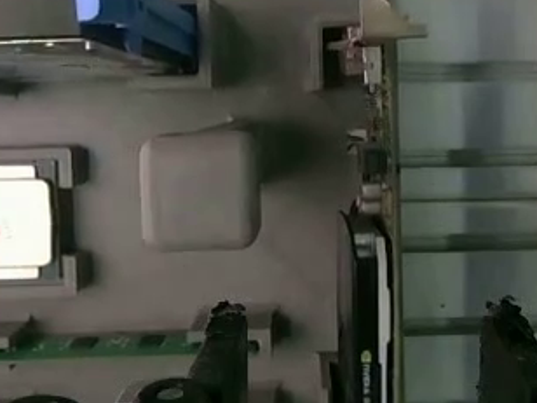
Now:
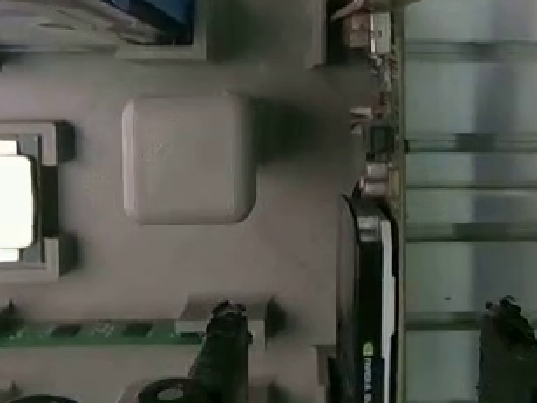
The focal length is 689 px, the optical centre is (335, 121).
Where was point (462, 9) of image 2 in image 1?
[451, 32]
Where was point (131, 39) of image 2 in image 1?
[142, 72]
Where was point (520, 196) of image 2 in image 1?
[509, 207]
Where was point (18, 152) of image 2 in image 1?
[36, 176]
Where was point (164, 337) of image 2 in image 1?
[177, 347]
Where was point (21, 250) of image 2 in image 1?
[41, 267]
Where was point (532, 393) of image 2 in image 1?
on the gripper
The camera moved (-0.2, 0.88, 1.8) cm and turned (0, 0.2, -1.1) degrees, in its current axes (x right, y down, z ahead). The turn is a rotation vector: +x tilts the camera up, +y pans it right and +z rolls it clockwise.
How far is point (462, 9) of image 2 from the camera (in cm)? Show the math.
Same point in image 1: (451, 32)
Lens distortion: small
Without the rotation = (451, 32) rotated by (0, -0.2, 1.1) degrees = (450, 34)
Parallax in y = 34 - 9 = 25 px
Pixels from centre = 34 - 121 = -87 px
Depth = (focal length × move down - pixels from centre × move ahead) / parallax = (689 × 0.88 - (-87) × 1.8) / 25 = (606.32 - (-156.6)) / 25 = 762.92 / 25 = 30.5 cm
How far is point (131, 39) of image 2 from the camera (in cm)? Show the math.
Same point in image 1: (142, 72)
Lens distortion: small
Without the rotation = (142, 72) rotated by (0, -0.2, 1.1) degrees = (140, 68)
Parallax in y = 68 - 39 = 29 px
Pixels from centre = 68 - 121 = -53 px
Depth = (focal length × move down - pixels from centre × move ahead) / parallax = (689 × 0.88 - (-53) × 1.8) / 29 = (606.32 - (-95.4)) / 29 = 701.72 / 29 = 24.2 cm
